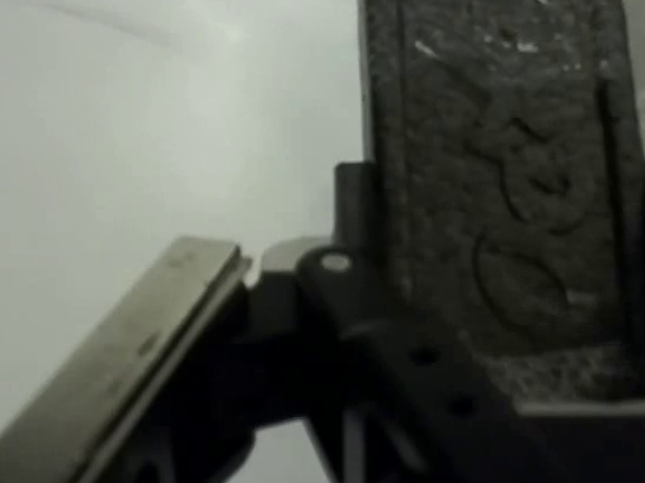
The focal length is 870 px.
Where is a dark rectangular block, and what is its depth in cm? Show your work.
Position in the image: (500, 46)
Endpoints: (367, 135), (635, 100)
Size in the image = sqrt((635 - 367)^2 + (135 - 100)^2) = 270 px
Physical size ≈ 5.0 cm
Depth = focal length * physical size / size in the image = 870 * 5.0 / 270 = 16.1 cm
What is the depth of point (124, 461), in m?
0.09
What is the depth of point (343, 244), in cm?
12.8
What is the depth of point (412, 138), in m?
0.16
